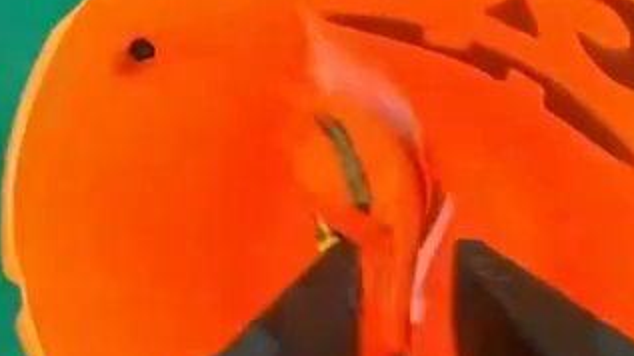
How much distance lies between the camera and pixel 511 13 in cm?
21.4

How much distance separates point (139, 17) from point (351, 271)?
0.392ft

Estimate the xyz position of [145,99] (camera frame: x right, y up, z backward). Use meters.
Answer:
(-0.050, 0.023, -0.193)

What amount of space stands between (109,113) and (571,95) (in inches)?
5.83

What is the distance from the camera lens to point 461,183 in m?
0.251

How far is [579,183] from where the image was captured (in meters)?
0.218

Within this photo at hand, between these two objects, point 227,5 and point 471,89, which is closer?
point 227,5

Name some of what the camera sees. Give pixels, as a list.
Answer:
- orange-wrapped candy (377, 199)

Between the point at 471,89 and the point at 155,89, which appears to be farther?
the point at 471,89

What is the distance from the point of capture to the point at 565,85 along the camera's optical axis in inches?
8.53

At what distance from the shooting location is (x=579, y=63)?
205mm

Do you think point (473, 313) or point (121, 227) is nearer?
point (473, 313)

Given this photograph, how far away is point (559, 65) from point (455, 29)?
1.57 inches

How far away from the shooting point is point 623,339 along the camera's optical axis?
0.070 metres

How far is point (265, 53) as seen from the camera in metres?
0.223

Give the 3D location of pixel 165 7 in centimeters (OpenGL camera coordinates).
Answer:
(-4.3, 4.9, -18.7)

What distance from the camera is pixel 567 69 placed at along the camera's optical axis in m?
0.213
